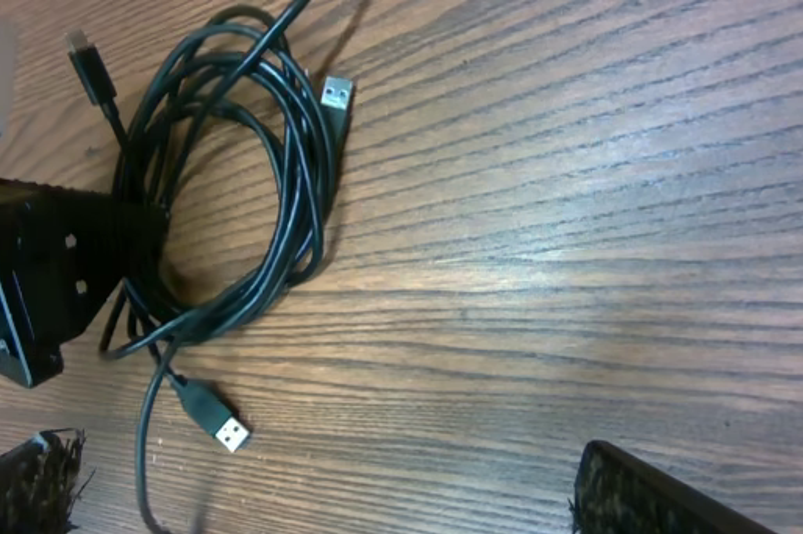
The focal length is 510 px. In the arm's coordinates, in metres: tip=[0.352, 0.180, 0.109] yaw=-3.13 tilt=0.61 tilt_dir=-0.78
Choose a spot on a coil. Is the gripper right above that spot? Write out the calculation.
Coil: pixel (291, 203)
Where the gripper would land: (465, 365)
Error right in the image ~ -0.070 m
Error up in the image ~ 0.066 m
Image right, in the arm's axes = (cos(yaw), sin(yaw)) = (cos(-3.13), sin(-3.13)) = (-1.000, -0.012)
Image up, in the arm's axes = (-sin(yaw), cos(yaw)) = (0.012, -1.000)
Move = error right * image right + error up * image up = -0.070 * (-1.000, -0.012) + 0.066 * (0.012, -1.000) = (0.071, -0.065) m
Target = tip + move = (0.352, 0.180) + (0.071, -0.065) = (0.423, 0.115) m
Length of the move = sqrt(0.071**2 + (-0.065)**2) = 0.096 m
Lined up (within 0.02 m)? 0.096 >= 0.02, so no
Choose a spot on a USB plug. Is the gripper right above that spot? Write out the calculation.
USB plug: pixel (221, 422)
Where the gripper would land: (465, 365)
Error right in the image ~ -0.118 m
Error up in the image ~ -0.038 m
Image right, in the arm's axes = (cos(yaw), sin(yaw)) = (cos(-3.13), sin(-3.13)) = (-1.000, -0.012)
Image up, in the arm's axes = (-sin(yaw), cos(yaw)) = (0.012, -1.000)
Move = error right * image right + error up * image up = -0.118 * (-1.000, -0.012) + (-0.038) * (0.012, -1.000) = (0.118, 0.039) m
Target = tip + move = (0.352, 0.180) + (0.118, 0.039) = (0.470, 0.219) m
Length of the move = sqrt(0.118**2 + 0.039**2) = 0.124 m
Lined up (within 0.02 m)? 0.124 >= 0.02, so no
